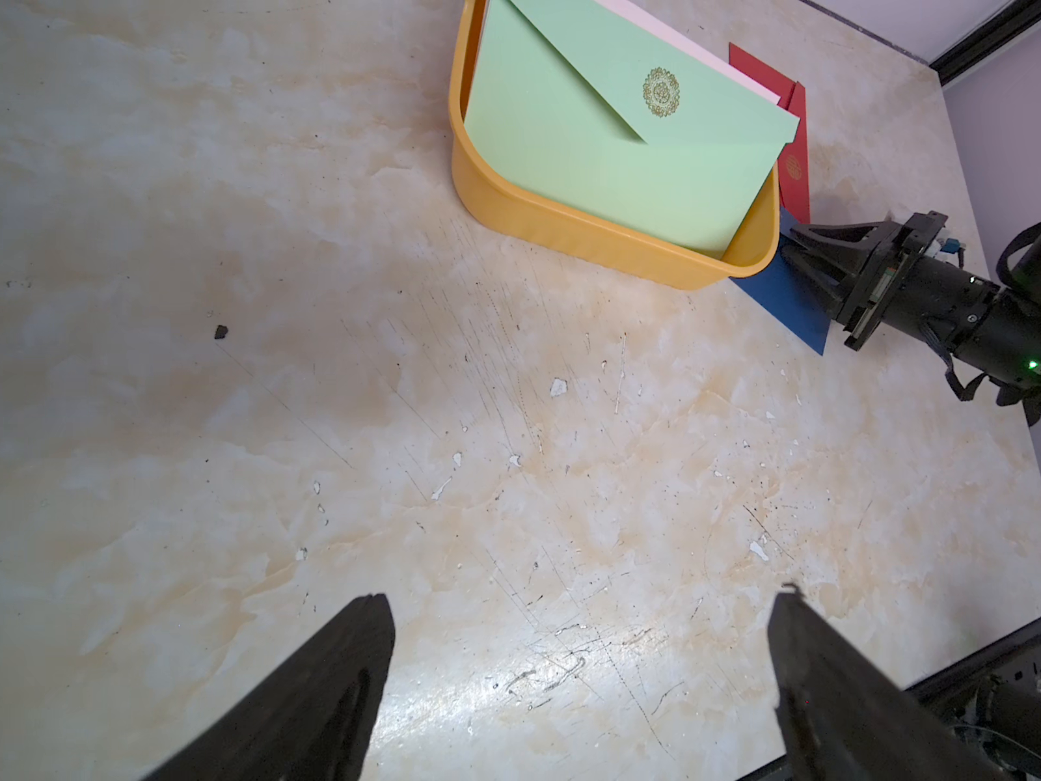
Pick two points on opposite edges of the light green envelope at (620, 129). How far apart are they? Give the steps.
True size ≈ 21.5 cm
Endpoints: (479, 49), (750, 204)
Apparent size = √((750 - 479)² + (204 - 49)²) = 312 px
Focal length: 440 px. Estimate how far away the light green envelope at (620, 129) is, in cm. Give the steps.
Distance from the camera = focal length × true size / apparent size = 440 × 21.5 / 312 = 30.3 cm
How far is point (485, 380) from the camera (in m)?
0.281
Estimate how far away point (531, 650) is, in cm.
26.3
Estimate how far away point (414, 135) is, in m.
0.291
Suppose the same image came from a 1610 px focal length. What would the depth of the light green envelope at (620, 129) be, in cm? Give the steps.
Distance from the camera = focal length × true size / apparent size = 1610 × 21.5 / 312 = 110.9 cm
